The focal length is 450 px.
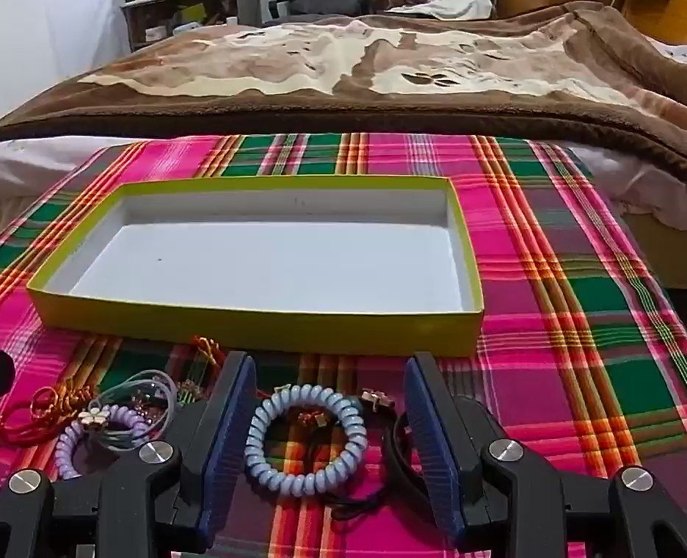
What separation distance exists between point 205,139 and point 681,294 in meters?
0.865

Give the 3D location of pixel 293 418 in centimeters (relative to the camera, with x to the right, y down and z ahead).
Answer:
(-2.3, 6.6, 20.6)

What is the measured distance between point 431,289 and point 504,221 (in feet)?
0.343

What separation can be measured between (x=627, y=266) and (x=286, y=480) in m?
0.274

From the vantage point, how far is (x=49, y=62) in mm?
1538

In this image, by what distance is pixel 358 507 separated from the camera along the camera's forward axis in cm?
17.1

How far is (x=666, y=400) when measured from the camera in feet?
0.646

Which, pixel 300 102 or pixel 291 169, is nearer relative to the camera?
pixel 291 169

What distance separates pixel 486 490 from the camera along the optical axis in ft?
0.238

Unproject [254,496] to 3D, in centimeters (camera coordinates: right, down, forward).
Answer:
(-3.8, 9.5, 17.8)

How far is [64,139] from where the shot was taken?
0.634 meters

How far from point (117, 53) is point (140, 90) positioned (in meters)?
1.697

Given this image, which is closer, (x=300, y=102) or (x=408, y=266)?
(x=408, y=266)

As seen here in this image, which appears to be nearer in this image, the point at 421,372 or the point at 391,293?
the point at 421,372

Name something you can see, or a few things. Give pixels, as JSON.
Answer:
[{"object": "light blue coil band", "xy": [308, 446]}]

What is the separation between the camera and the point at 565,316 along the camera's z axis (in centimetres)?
25.4

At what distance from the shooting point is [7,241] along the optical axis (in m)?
0.342

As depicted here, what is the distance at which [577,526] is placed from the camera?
0.210ft
